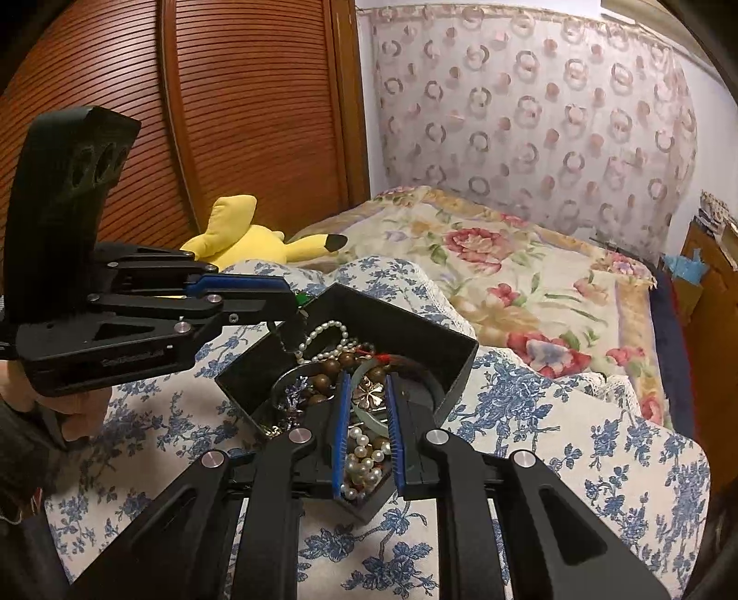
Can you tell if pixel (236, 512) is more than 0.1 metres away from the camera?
no
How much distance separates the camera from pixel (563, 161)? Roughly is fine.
1.27 metres
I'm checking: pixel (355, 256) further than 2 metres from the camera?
no
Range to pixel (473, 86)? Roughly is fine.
1.30 metres
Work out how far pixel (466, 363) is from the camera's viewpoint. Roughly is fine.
0.16 metres
